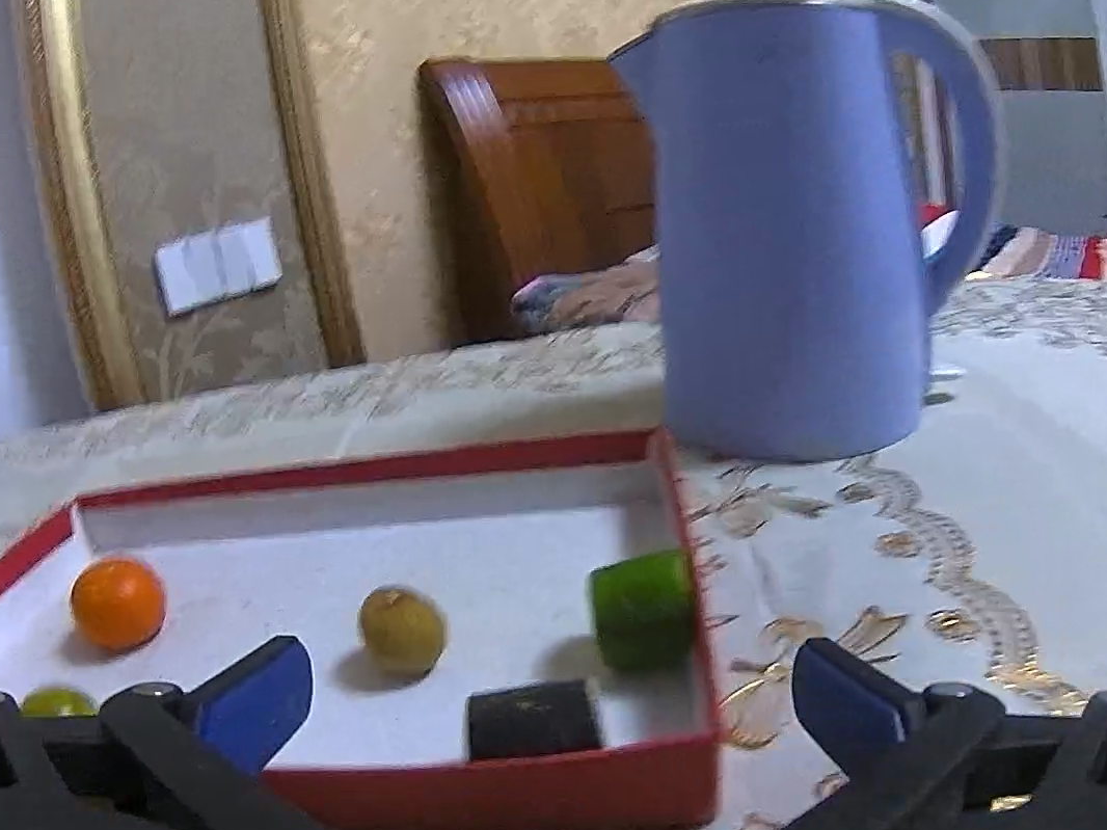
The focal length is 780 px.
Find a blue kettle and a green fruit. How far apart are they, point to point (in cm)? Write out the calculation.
Blue kettle: at (801, 292), depth ≈ 34.9 cm
Green fruit: at (403, 630), depth ≈ 24.3 cm
Difference in the image plane ≈ 21.3 cm
Depth difference = 34.9 - 24.3 = 10.6 cm
Total distance = √(difference in the image plane² + depth difference²) = √(21.3² + 10.6²) = 23.8 cm
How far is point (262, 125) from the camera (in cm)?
98.1
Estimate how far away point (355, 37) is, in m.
1.094
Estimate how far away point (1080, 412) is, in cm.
36.3
